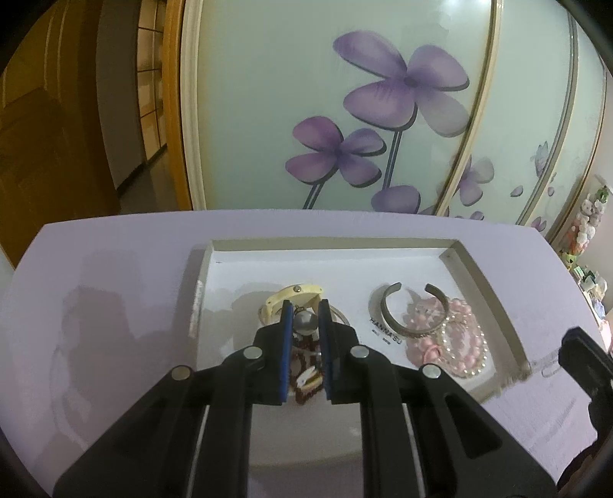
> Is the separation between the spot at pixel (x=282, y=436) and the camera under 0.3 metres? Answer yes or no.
yes
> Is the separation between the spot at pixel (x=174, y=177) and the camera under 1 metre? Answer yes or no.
yes
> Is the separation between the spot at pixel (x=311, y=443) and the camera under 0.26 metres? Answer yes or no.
yes
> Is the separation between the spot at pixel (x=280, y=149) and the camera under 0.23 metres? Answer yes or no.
no
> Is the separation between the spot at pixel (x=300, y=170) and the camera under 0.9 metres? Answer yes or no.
yes
